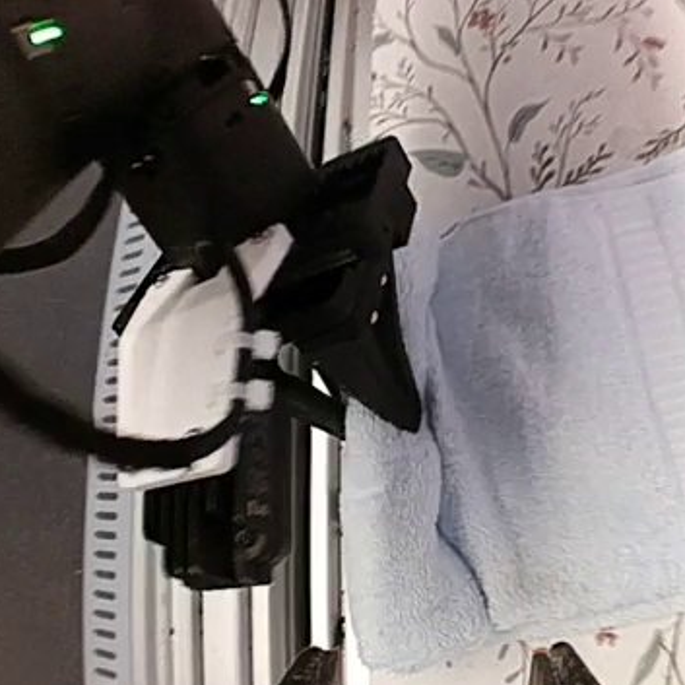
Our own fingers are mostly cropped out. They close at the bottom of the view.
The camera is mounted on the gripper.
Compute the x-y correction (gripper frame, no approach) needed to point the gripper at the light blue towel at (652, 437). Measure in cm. Right 8.7 centimetres / down 5.3 centimetres
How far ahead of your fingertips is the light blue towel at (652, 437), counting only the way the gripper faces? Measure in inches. 5.6 inches
